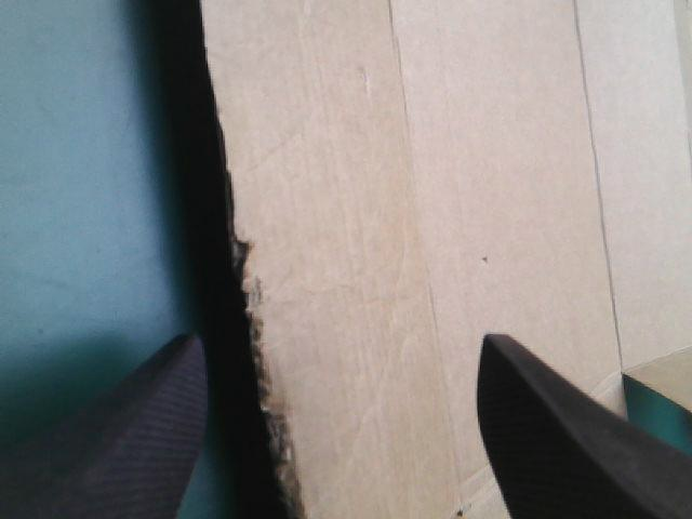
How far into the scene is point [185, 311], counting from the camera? Approximately 142 mm
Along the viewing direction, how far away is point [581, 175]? Approximately 311 mm
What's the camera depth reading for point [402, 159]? Approximately 206 mm
